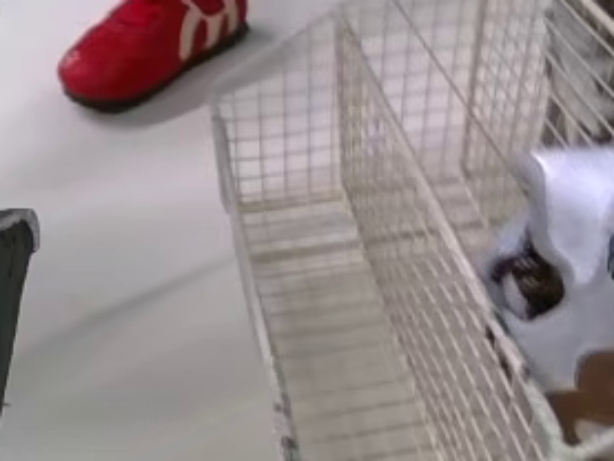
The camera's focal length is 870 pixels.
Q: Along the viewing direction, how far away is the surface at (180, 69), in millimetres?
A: 605 mm, roughly.
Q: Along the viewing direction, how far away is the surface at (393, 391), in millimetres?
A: 401 mm, roughly.
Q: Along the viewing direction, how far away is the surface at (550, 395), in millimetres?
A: 251 mm, roughly.
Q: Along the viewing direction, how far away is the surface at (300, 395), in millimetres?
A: 402 mm, roughly.
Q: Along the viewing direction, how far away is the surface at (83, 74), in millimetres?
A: 565 mm, roughly.
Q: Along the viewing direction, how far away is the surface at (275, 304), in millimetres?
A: 445 mm, roughly.
